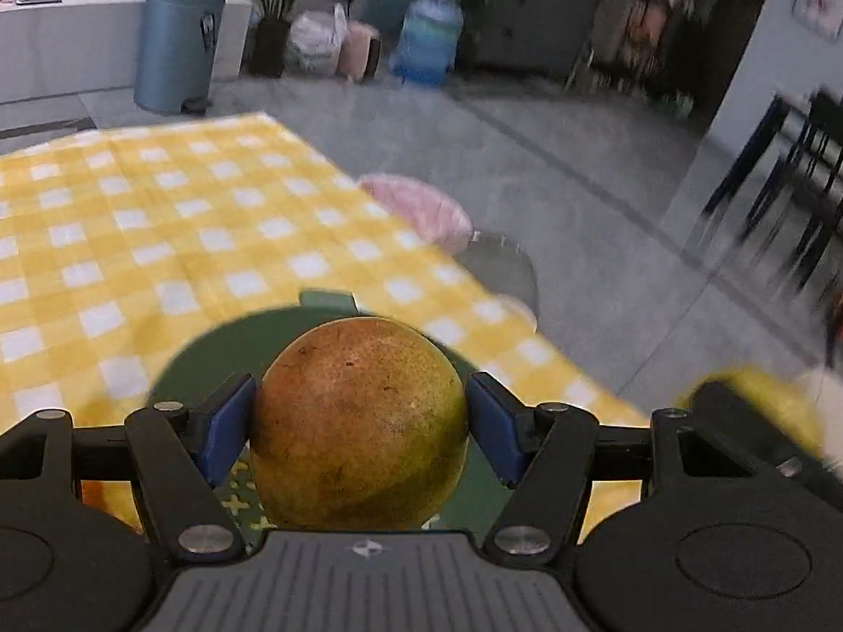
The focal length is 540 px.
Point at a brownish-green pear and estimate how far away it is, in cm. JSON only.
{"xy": [359, 423], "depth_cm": 11.5}
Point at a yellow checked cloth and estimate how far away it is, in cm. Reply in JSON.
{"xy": [4, 279], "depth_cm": 34.3}
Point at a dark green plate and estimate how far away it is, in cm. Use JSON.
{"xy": [199, 372], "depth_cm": 25.0}
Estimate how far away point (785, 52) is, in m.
2.895
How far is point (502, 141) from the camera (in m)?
2.109
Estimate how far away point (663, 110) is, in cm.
425.1
